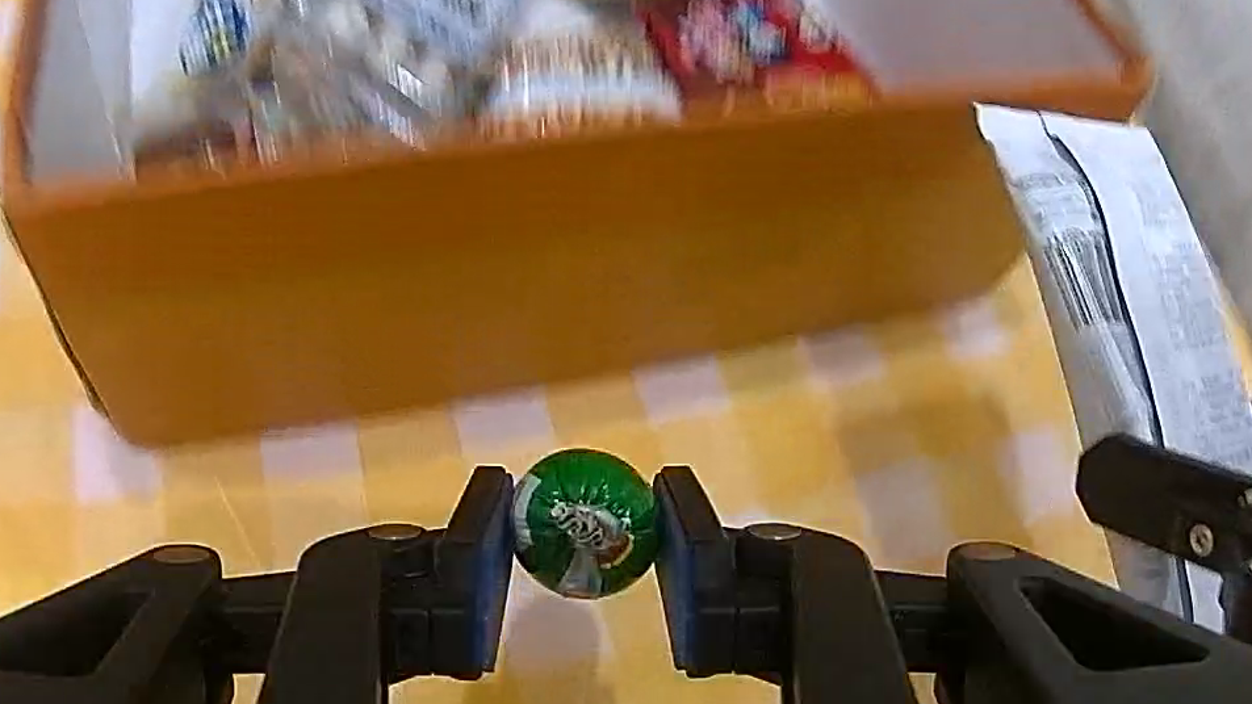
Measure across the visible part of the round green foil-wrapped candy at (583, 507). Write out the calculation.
Real span: about 2.2 cm
Edges: (580, 450), (590, 599)
Span in the image = sqrt((590 - 580)^2 + (599 - 450)^2) = 149 px
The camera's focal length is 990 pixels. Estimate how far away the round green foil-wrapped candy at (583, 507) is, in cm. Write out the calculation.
Depth = focal length * real span / span in the image = 990 * 2.2 / 149 = 14.6 cm
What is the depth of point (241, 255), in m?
0.20
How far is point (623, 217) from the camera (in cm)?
22.4
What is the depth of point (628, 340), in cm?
27.8
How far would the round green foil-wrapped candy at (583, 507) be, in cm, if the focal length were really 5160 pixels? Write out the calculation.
Depth = focal length * real span / span in the image = 5160 * 2.2 / 149 = 76.2 cm
